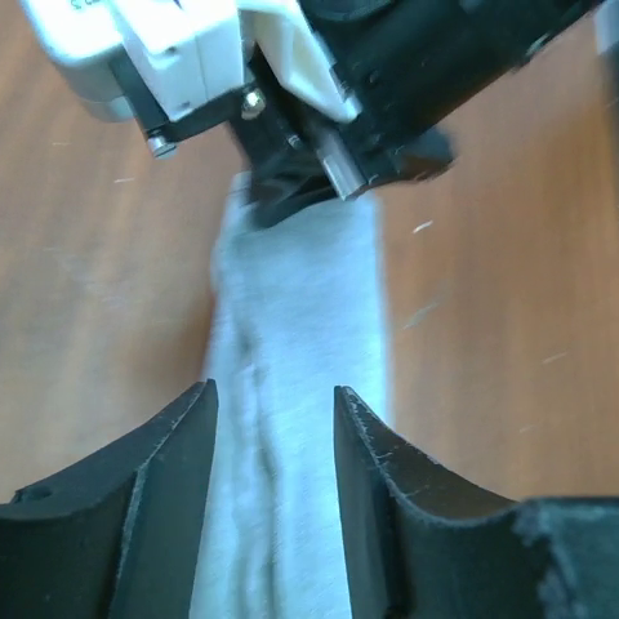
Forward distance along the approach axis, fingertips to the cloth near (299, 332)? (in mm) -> About 76mm.
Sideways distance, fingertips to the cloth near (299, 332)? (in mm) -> 8mm to the right.
